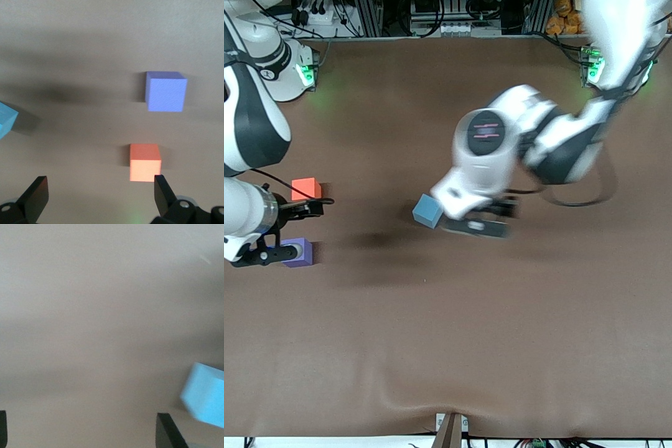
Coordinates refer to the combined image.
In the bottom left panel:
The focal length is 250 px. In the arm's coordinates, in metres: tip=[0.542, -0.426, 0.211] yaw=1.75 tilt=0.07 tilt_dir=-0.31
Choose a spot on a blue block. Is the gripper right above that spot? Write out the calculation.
Blue block: at (220, 397)
Where the gripper would land: (95, 353)
Error right in the image ≈ 0.149 m
Error up in the image ≈ -0.039 m
Image right, in the arm's axes = (cos(yaw), sin(yaw)) = (cos(1.75), sin(1.75)) = (-0.178, 0.984)
Image up, in the arm's axes = (-sin(yaw), cos(yaw)) = (-0.984, -0.178)
Move = error right × image right + error up × image up = 0.149 × (-0.178, 0.984) + (-0.039) × (-0.984, -0.178) = (0.012, 0.154) m
Target = tip + move = (0.542, -0.426) + (0.012, 0.154) = (0.554, -0.272) m
Distance to move = √(0.012² + 0.154²) = 0.154 m
Lined up (within 0.02 m)? 0.154 ≥ 0.02, so no
